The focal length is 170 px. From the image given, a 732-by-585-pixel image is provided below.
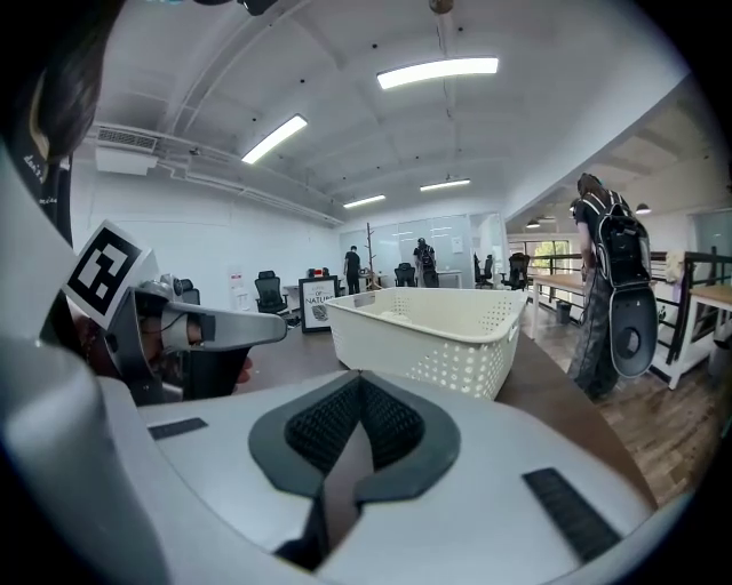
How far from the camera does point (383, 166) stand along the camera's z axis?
3.924m

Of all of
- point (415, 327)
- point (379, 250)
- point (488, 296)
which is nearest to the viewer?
point (415, 327)

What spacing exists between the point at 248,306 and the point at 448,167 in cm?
590.1

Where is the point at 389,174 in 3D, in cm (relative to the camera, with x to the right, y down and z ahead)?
(72.8, -309.8, 415.8)

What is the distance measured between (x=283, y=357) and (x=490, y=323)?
50.6cm

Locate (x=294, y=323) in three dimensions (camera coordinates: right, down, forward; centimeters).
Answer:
(-130.5, 68.1, 315.8)

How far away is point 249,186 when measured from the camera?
2.823 metres

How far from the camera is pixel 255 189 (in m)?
2.920

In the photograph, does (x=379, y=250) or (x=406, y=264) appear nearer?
(x=406, y=264)

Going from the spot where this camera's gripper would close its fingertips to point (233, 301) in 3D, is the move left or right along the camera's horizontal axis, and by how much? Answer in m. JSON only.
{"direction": "left", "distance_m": 2.479}

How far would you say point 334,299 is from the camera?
1.366 feet

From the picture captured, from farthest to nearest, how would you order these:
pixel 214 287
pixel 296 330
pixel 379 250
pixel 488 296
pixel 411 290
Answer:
1. pixel 379 250
2. pixel 214 287
3. pixel 296 330
4. pixel 411 290
5. pixel 488 296

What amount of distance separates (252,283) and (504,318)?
4054 mm

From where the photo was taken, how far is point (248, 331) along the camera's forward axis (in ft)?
0.404

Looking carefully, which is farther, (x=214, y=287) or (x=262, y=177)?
(x=262, y=177)

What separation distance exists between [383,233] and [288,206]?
2897 mm

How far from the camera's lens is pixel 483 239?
412.2 centimetres

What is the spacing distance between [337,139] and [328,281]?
3806 mm

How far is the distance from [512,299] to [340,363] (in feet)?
1.257

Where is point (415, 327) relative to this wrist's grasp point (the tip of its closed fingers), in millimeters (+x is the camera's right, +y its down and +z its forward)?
(62, -13, 67)

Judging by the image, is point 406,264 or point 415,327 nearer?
point 415,327

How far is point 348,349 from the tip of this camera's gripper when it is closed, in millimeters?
236

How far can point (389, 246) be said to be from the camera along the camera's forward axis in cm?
525.6

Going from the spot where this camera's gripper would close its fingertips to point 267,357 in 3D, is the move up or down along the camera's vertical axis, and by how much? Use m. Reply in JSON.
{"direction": "down", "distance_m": 0.138}

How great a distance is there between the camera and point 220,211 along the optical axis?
8.947 ft

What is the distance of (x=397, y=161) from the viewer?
12.315 feet

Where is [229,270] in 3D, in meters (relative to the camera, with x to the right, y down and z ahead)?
(-2.641, -0.363, 2.930)
